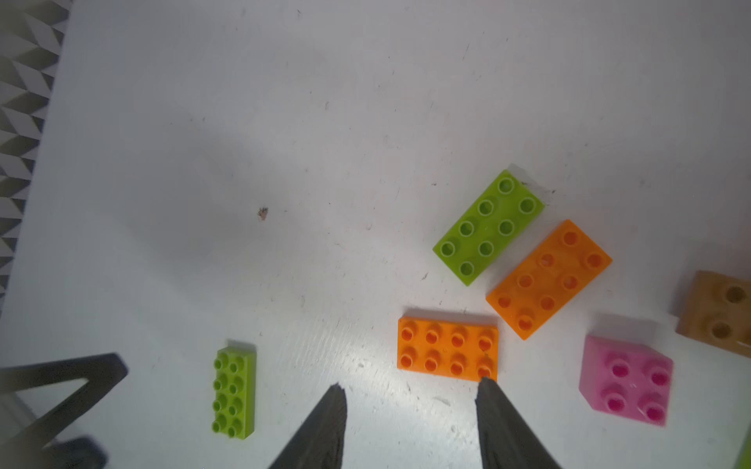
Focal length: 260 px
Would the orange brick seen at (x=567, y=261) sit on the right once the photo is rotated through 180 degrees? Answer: No.
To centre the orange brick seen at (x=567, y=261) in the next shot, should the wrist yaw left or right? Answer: Right.
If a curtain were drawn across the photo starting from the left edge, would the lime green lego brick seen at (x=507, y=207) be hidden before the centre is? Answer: No.
